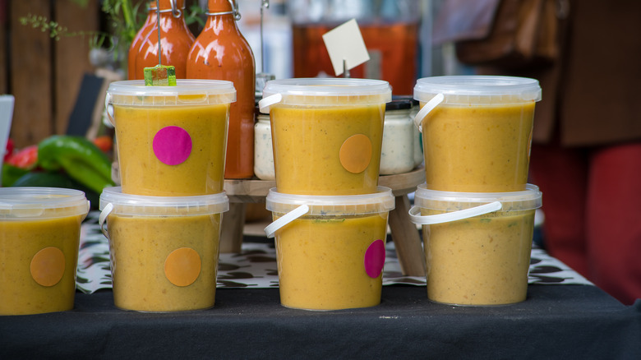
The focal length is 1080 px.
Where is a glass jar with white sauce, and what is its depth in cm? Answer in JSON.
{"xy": [398, 138], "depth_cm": 124.4}
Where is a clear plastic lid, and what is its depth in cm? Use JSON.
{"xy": [329, 92], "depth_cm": 110.8}
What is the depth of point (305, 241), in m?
1.127
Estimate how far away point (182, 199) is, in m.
1.113
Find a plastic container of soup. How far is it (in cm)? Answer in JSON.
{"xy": [326, 134], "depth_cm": 111.2}
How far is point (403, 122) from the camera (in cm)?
124.2
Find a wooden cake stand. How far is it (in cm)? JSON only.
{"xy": [396, 216], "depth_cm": 132.6}
